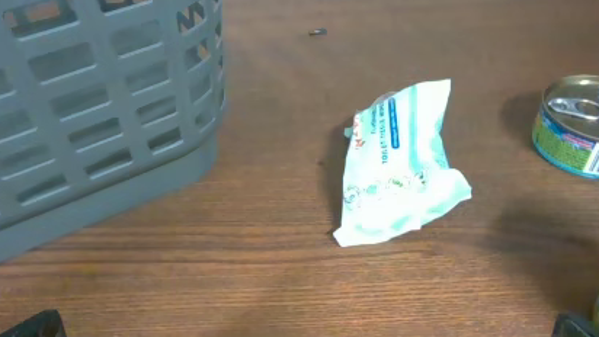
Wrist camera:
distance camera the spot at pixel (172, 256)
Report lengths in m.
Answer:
0.285 m
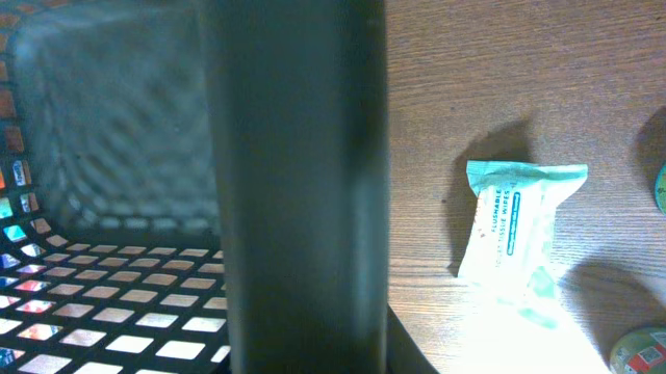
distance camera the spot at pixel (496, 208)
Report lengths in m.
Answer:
0.254 m
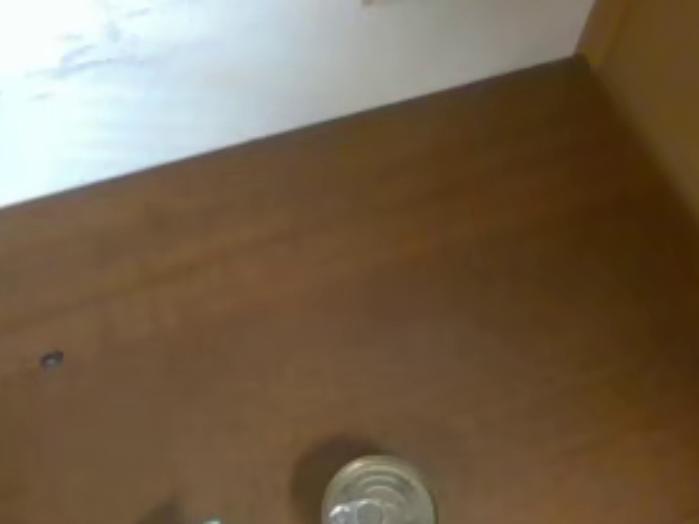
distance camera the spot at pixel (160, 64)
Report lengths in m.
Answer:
0.589 m
